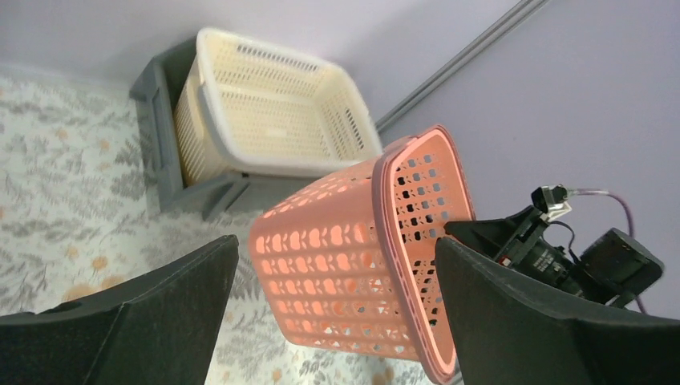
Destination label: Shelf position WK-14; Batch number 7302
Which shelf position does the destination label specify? The label specifies shelf position WK-14.
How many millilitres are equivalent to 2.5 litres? There are 2,500 millilitres in 2.5 litres.
Which has the larger distance to the camera, the spot at pixel column 475, row 277 or the spot at pixel column 651, row 172? the spot at pixel column 651, row 172
What's the z-distance of the spot at pixel column 352, row 30 from the camera? ~721mm
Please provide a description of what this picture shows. A salmon-coloured perforated plastic basket is positioned between two dark gripper fingers, with a cream basket and a dark grey container behind it and a black device with a cable to the right.
Is the dark grey plastic crate at column 164, row 152 nearer the camera than the spot at pixel column 489, row 271, or is it the reverse? the spot at pixel column 489, row 271
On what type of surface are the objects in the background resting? A pale, speckled floor
I'm trying to tell which is farther from the camera, the spot at pixel column 252, row 331 or the spot at pixel column 526, row 321. the spot at pixel column 252, row 331
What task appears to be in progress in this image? Handling or moving a plastic basket
